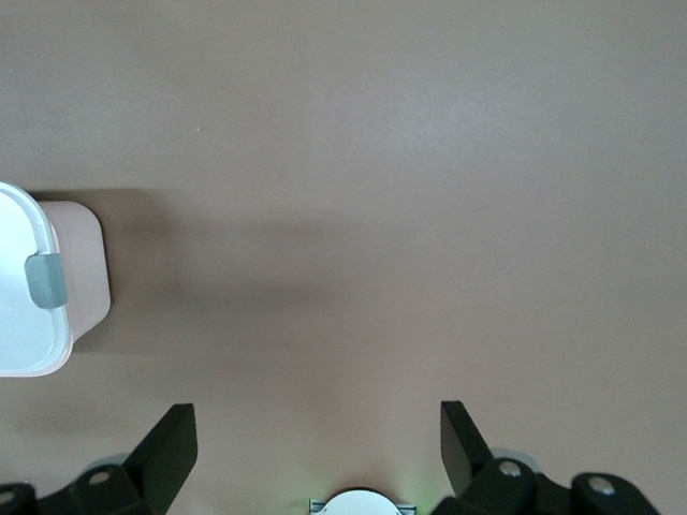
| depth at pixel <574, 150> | 57.0 centimetres |
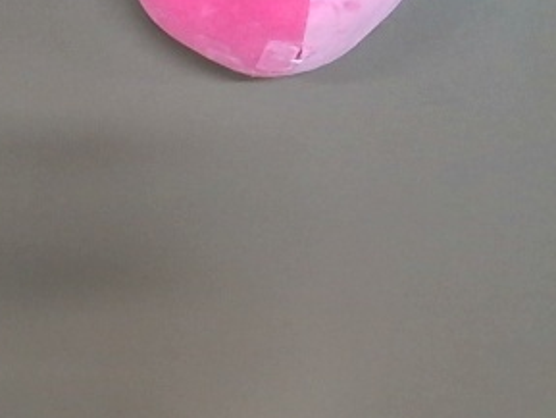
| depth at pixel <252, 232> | 60.3 centimetres |
